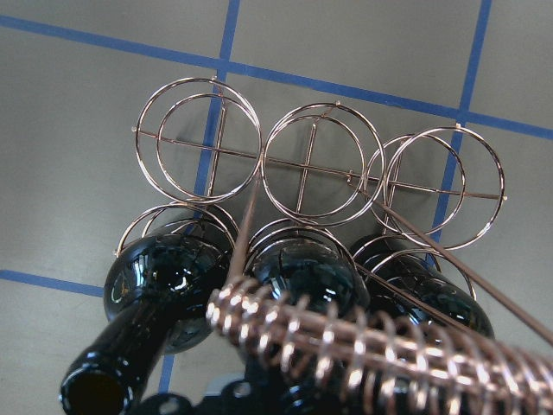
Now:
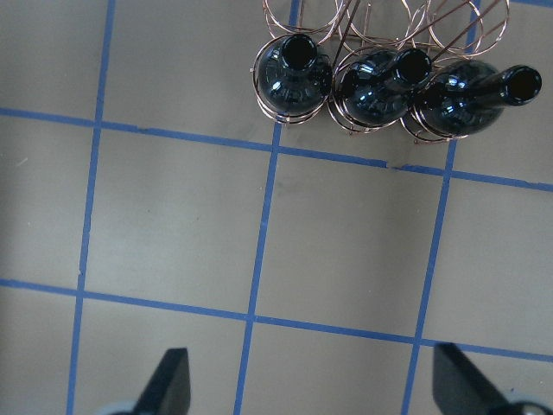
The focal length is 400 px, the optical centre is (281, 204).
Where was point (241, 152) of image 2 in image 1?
hidden
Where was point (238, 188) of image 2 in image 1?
hidden
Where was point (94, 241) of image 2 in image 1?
out of view
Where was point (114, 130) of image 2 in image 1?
out of view
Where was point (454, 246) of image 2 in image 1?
out of view
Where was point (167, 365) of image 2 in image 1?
on the gripper
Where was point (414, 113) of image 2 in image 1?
hidden
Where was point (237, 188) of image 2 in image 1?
hidden
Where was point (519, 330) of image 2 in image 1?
out of view
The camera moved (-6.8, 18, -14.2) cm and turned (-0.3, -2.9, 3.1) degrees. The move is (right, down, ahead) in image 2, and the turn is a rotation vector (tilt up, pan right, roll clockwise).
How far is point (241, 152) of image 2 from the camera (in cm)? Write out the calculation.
In image 1: hidden, so can't triangulate
Depth by eye ≈ 54.8 cm
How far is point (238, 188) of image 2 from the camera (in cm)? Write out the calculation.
In image 1: hidden, so can't triangulate
Depth by eye ≈ 55.3 cm
